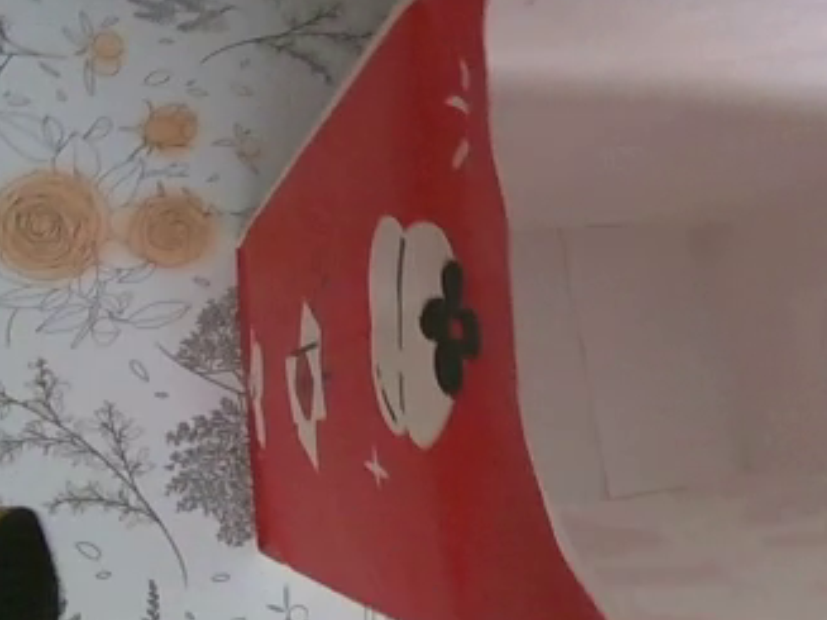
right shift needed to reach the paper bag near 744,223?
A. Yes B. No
A. Yes
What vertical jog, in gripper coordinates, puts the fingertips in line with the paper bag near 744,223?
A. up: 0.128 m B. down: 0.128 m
B. down: 0.128 m
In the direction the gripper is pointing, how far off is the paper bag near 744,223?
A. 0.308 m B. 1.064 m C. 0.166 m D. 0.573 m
A. 0.308 m
